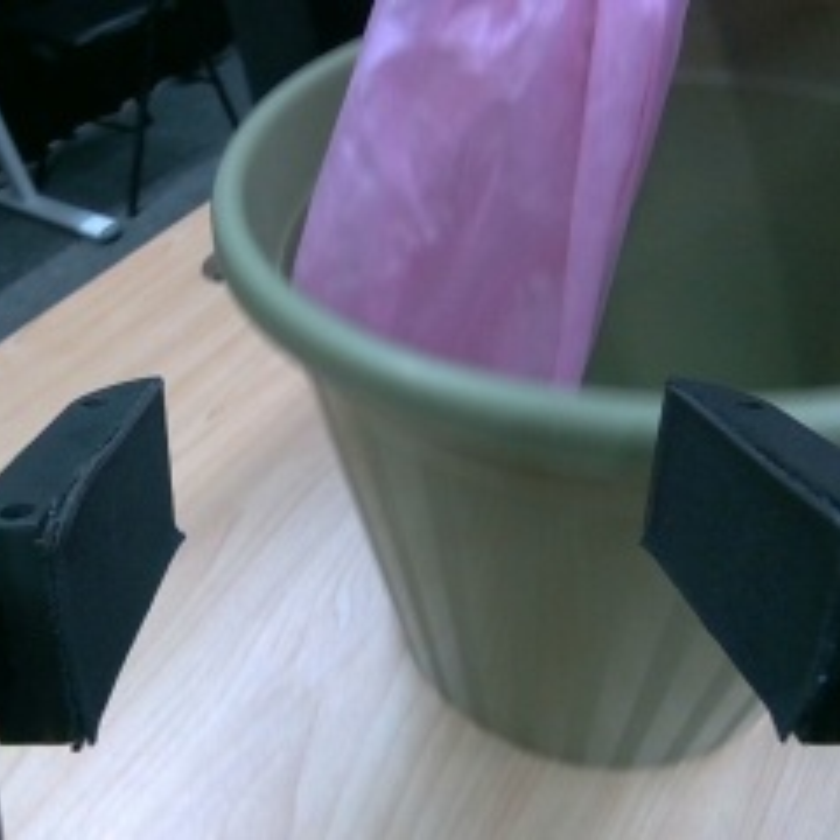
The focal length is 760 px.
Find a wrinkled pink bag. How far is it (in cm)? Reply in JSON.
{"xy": [491, 148], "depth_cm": 19.3}
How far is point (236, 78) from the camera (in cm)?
236.2
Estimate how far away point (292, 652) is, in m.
0.315
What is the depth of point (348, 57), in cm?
24.2
